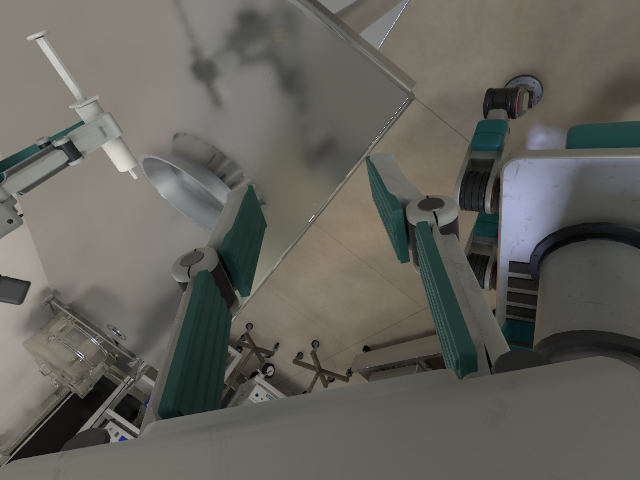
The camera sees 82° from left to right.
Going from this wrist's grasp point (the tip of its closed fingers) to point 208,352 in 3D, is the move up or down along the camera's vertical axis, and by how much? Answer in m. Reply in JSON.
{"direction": "down", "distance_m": 0.047}

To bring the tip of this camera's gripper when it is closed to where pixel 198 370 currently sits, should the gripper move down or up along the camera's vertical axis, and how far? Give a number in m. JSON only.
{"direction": "down", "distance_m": 0.049}

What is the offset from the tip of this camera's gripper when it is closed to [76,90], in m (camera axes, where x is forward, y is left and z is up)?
(0.218, 0.254, 0.143)

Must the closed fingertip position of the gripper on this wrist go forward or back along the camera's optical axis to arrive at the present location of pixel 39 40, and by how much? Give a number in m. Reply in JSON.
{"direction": "forward", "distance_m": 0.187}

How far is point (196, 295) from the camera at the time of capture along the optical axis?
11.5 centimetres

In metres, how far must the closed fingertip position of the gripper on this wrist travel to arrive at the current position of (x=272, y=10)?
0.26

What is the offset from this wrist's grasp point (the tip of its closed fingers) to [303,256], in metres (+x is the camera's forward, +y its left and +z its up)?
(1.763, 0.084, -0.101)

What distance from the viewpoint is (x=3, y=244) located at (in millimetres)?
1143

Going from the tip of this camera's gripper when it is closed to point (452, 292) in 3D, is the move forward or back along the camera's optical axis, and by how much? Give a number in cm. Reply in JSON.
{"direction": "back", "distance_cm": 8.2}

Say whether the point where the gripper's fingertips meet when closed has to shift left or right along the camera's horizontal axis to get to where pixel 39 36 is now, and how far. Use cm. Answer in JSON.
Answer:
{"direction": "left", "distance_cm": 26.6}

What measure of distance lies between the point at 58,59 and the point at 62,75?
1.5 centimetres

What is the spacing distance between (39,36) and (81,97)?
0.06 metres

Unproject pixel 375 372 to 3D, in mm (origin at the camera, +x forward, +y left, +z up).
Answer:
(2058, -308, -736)

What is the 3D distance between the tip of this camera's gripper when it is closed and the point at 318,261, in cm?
173.7

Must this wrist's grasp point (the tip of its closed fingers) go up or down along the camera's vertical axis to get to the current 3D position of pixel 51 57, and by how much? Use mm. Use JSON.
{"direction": "up", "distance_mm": 167}

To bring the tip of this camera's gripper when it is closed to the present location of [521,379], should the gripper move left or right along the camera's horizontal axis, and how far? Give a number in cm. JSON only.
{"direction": "right", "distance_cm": 2.9}

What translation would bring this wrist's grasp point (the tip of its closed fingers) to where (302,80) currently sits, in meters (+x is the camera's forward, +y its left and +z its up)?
(0.202, 0.015, 0.147)

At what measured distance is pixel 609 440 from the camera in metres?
0.04

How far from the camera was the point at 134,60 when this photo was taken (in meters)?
0.46
